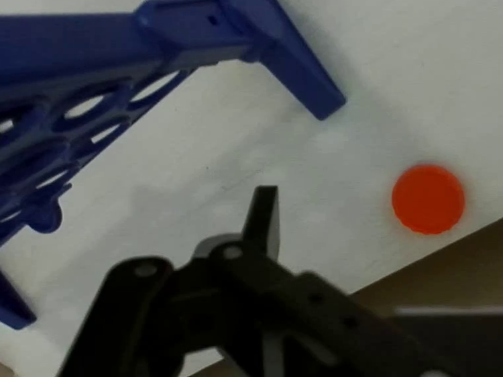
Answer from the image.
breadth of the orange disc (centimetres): 3.1
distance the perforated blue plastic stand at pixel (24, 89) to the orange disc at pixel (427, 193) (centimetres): 16.0
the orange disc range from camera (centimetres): 21.6
